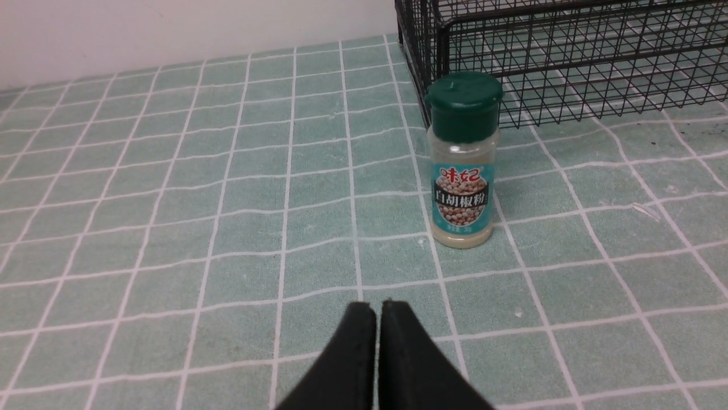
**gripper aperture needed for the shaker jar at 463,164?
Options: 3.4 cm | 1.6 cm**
3.4 cm

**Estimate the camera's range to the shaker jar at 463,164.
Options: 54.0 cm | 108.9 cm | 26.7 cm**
26.7 cm

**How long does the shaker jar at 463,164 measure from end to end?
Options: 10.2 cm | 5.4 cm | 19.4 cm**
10.2 cm

